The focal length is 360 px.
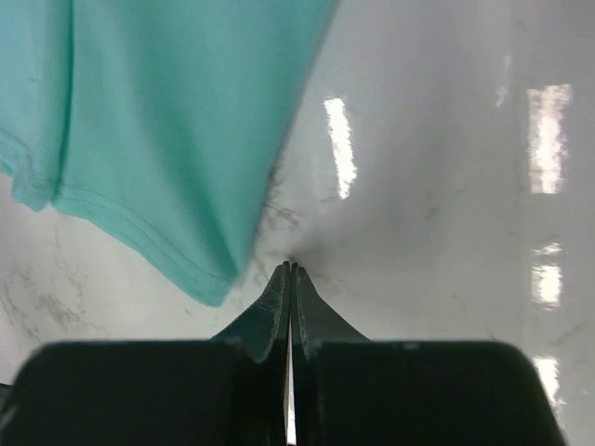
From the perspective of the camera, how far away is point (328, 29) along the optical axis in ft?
0.38

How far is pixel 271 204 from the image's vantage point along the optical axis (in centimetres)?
14.7

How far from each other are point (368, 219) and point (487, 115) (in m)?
0.05

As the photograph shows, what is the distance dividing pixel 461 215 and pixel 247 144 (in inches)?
3.12

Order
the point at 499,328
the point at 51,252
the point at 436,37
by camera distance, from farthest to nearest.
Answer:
the point at 51,252 → the point at 499,328 → the point at 436,37

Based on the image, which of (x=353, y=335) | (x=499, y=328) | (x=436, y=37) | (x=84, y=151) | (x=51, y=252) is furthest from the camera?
(x=51, y=252)

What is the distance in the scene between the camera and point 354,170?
0.13 meters

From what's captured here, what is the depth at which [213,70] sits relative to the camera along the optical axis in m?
0.13

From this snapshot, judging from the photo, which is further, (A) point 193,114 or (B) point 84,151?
(B) point 84,151

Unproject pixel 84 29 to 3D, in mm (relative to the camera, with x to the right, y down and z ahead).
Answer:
(-85, -78, 144)

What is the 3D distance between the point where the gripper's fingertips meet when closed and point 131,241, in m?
0.09

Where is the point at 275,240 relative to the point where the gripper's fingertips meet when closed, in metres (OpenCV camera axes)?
(-0.006, -0.014, 0.003)

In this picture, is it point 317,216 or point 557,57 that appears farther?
point 317,216

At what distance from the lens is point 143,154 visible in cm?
15.1

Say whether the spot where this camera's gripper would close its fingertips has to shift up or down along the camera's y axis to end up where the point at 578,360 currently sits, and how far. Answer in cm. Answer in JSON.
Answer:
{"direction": "down", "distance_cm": 2.6}

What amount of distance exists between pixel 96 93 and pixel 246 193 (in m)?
0.08

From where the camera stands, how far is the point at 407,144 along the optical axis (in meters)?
0.12

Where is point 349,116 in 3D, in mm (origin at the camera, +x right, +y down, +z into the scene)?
(18, -36, 123)

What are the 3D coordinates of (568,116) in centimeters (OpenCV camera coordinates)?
(7.6, -3.0, 10.1)

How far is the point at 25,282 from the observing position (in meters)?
0.24

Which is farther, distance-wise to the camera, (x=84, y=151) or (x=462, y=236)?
(x=84, y=151)

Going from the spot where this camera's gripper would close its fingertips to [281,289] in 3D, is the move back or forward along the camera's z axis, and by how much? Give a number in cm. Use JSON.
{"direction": "back", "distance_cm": 3.4}

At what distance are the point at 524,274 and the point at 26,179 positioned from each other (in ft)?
0.75

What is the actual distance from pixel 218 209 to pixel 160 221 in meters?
0.03

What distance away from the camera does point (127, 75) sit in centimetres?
14.0

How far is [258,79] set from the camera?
12.5cm

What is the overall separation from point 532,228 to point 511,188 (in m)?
0.01
